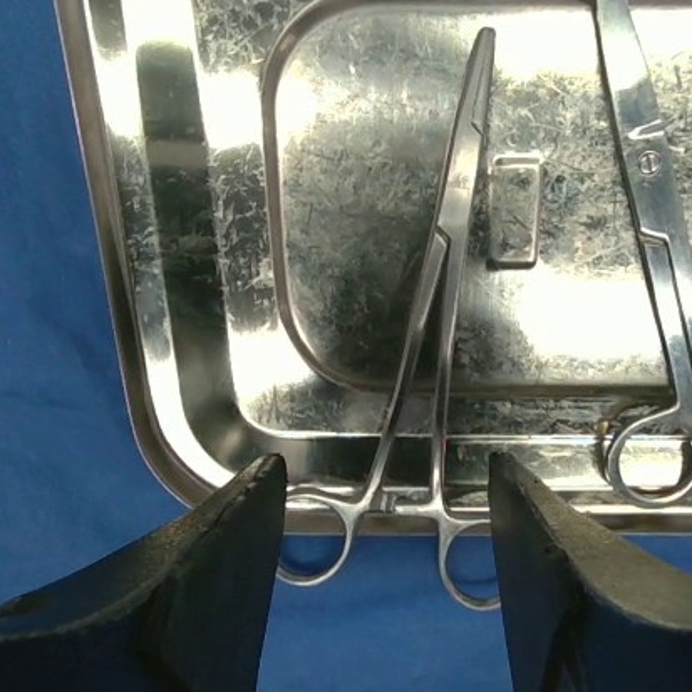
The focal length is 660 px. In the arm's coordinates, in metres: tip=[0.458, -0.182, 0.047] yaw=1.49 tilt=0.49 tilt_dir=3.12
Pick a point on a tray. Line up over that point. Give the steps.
Tray: pixel (267, 92)
Going straight down, the gripper lands at: (395, 416)
Error right in the picture: about -0.027 m
Error up in the picture: about 0.078 m
Picture right, in the arm's axes = (cos(yaw), sin(yaw)) = (cos(1.49), sin(1.49)) = (0.081, 0.997)
Picture up, in the arm's axes = (-sin(yaw), cos(yaw)) = (-0.997, 0.081)
Move = error right * picture right + error up * picture up = -0.027 * (0.081, 0.997) + 0.078 * (-0.997, 0.081) = (-0.080, -0.021) m
Target = tip + move = (0.458, -0.182) + (-0.080, -0.021) = (0.378, -0.203) m
Distance to move = sqrt((-0.080)^2 + (-0.021)^2) = 0.083 m
Lined up before moving (within 0.02 m)? 0.083 >= 0.02, so no
